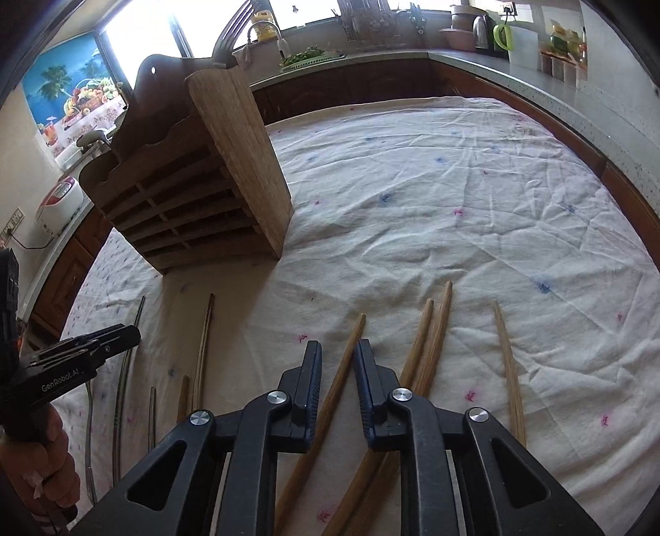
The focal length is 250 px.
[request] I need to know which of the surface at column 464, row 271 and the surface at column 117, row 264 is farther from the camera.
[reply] The surface at column 117, row 264
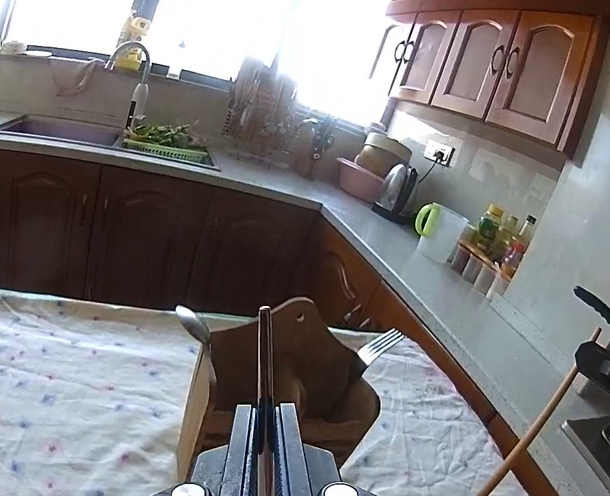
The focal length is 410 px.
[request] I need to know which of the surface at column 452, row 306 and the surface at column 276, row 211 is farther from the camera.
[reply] The surface at column 276, row 211
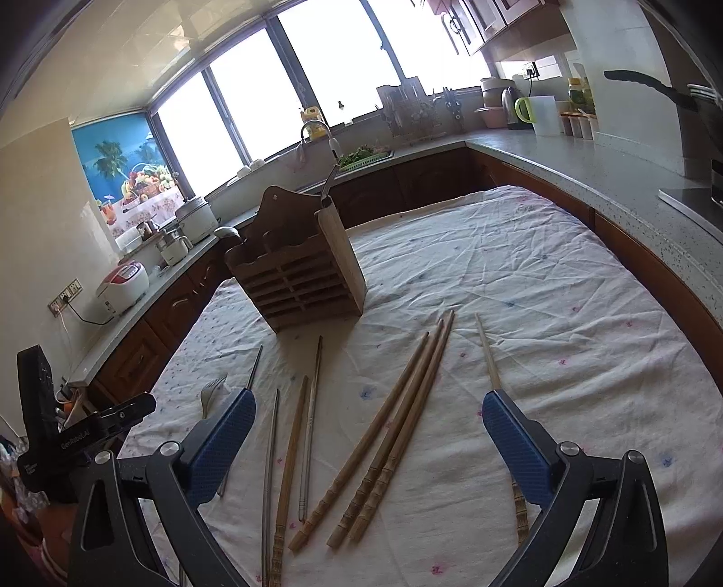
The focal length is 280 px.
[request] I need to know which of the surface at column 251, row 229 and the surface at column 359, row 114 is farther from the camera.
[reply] The surface at column 359, row 114
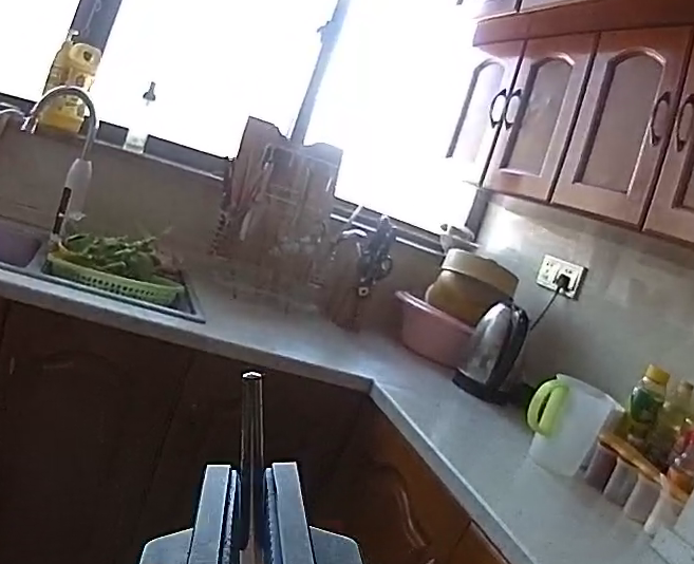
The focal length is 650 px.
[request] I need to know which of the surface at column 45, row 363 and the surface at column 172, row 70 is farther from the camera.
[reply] The surface at column 172, row 70
